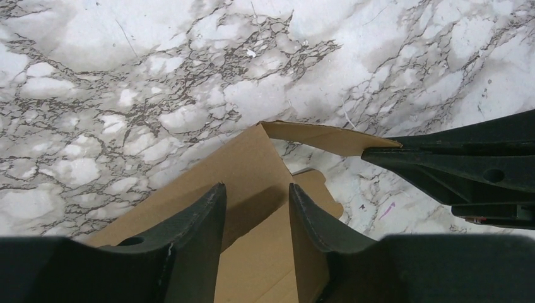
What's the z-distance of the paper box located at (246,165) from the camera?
6.3 inches
